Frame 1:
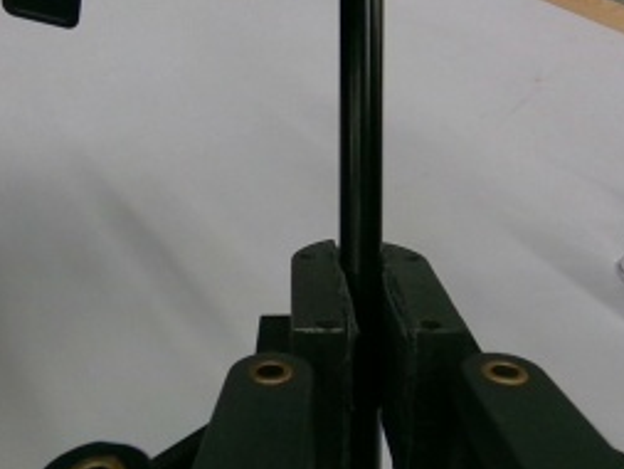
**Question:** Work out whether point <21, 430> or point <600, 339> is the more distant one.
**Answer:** point <600, 339>

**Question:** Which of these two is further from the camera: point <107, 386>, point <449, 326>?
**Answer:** point <107, 386>

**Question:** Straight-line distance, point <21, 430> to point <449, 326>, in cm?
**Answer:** 16.0

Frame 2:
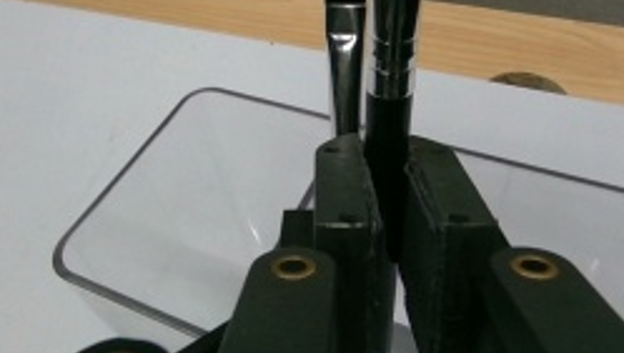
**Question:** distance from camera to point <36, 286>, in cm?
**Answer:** 23.5

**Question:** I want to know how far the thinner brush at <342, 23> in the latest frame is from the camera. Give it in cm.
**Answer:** 9.9

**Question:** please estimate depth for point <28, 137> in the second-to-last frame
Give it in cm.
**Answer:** 28.0

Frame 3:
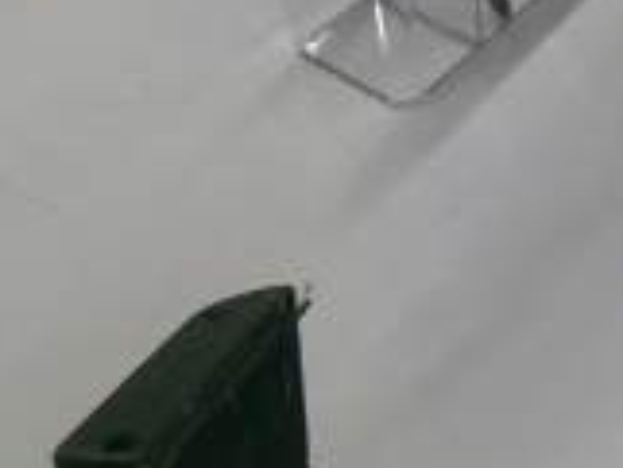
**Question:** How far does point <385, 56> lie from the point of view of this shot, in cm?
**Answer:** 29.4

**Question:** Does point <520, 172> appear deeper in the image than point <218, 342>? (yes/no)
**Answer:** yes

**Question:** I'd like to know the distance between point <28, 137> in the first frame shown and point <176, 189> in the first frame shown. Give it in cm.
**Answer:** 9.2

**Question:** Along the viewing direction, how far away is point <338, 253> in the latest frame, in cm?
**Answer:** 27.2

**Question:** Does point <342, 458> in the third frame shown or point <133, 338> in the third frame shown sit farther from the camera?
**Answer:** point <133, 338> in the third frame shown

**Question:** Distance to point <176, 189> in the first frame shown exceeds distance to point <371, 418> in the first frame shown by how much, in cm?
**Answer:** 16.9

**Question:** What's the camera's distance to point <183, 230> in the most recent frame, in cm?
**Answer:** 29.1

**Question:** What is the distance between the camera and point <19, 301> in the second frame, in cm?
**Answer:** 23.1

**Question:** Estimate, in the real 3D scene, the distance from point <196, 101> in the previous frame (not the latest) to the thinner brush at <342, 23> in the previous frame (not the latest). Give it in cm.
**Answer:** 5.9

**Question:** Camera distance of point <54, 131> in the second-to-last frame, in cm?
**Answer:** 29.8

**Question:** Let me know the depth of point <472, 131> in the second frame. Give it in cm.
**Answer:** 26.1

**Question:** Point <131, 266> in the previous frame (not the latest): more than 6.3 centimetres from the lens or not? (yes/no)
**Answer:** yes

